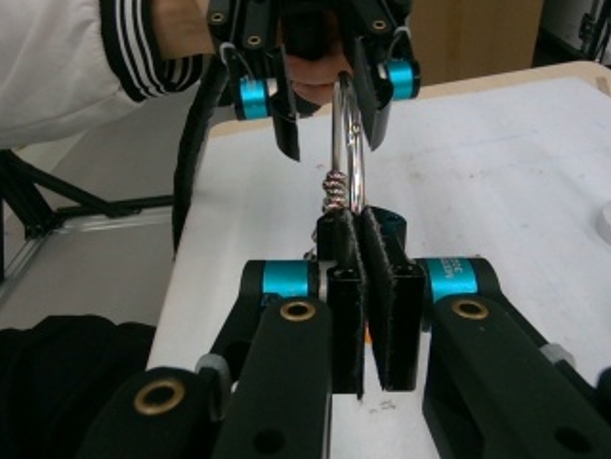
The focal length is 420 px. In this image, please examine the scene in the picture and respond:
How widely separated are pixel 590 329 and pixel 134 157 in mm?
2154

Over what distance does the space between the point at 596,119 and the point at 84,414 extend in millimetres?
647

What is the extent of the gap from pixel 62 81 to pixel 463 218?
0.343m

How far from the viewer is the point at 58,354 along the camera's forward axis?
1.514 ft

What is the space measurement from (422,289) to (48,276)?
5.590 feet

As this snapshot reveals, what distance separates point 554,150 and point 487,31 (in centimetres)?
155.7

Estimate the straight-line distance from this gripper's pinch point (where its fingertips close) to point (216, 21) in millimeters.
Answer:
135

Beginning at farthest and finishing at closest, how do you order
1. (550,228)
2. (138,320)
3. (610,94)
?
(138,320) > (610,94) > (550,228)

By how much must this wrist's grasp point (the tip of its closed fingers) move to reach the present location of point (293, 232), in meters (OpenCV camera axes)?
(-0.023, -0.006, 0.283)

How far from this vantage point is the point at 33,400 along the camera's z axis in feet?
1.412

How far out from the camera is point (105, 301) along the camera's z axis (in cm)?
134.6

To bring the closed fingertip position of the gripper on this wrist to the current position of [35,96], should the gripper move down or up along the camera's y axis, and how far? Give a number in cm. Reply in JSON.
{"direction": "up", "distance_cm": 10.8}

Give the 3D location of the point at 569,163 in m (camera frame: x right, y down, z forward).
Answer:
(0.266, -0.066, 0.408)

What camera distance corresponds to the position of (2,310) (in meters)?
1.393

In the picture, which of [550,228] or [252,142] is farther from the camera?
[252,142]

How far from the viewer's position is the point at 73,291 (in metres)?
1.403

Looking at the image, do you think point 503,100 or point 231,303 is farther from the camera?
point 503,100

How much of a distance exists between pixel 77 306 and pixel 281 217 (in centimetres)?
120.2

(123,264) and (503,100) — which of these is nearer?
(503,100)

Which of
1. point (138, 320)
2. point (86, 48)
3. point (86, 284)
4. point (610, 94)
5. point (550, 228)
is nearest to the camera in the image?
point (86, 48)

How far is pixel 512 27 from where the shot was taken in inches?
66.83

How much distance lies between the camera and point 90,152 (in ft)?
7.361

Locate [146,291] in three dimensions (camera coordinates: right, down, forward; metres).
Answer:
(-0.517, 0.202, 1.352)

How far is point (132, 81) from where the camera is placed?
315 mm

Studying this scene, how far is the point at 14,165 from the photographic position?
148.7 centimetres

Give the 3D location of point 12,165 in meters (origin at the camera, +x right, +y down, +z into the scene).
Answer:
(-1.041, -0.227, 1.483)

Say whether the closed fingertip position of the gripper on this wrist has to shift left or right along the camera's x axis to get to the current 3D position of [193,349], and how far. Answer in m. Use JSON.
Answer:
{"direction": "left", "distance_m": 0.094}
